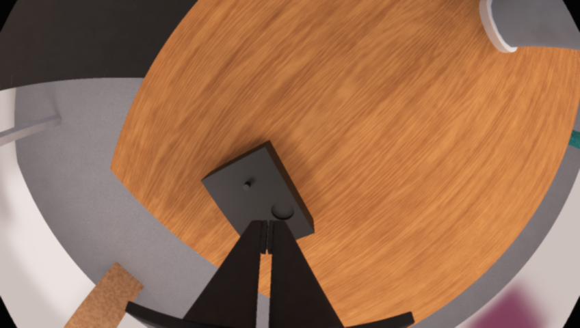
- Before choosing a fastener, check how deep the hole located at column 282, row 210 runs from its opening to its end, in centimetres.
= 0.5
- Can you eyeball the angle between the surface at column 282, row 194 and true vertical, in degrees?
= 90
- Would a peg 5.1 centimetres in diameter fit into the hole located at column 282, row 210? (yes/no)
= No.
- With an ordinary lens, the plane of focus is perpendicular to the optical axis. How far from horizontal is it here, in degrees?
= 19
